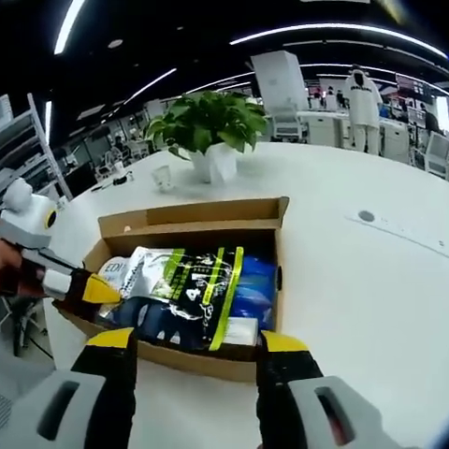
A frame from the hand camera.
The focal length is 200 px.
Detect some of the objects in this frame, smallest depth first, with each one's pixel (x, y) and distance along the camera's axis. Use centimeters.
blue package: [153, 321]; 18.5 cm
blue package: [253, 297]; 18.6 cm
black green snack bag: [203, 286]; 20.4 cm
cardboard box: [228, 212]; 38.4 cm
green potted plant: [211, 126]; 48.7 cm
clear glass cup: [161, 176]; 65.1 cm
white cabinet: [324, 131]; 211.2 cm
white chair: [284, 120]; 245.1 cm
white chair: [330, 99]; 323.4 cm
white chair: [315, 103]; 360.0 cm
white chair: [103, 171]; 456.7 cm
white chair: [137, 152]; 488.3 cm
white chair: [116, 153]; 494.4 cm

